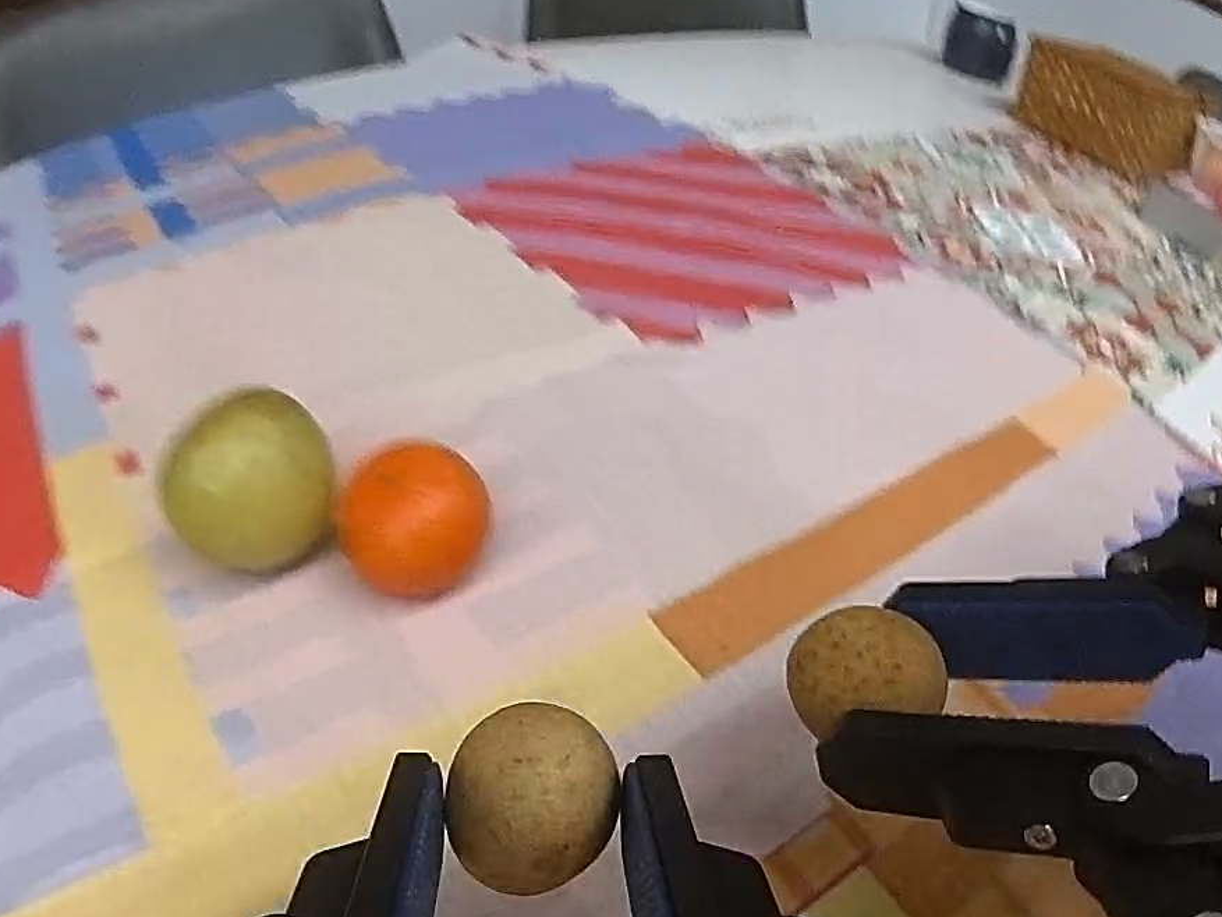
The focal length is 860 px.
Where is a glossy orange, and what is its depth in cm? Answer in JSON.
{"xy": [413, 517], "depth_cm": 21.3}
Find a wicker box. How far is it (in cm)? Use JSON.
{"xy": [1086, 96], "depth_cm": 58.7}
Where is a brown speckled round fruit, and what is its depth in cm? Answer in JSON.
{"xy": [861, 657], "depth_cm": 13.5}
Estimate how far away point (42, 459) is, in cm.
26.8
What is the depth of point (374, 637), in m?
0.223
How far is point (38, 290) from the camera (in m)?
0.353
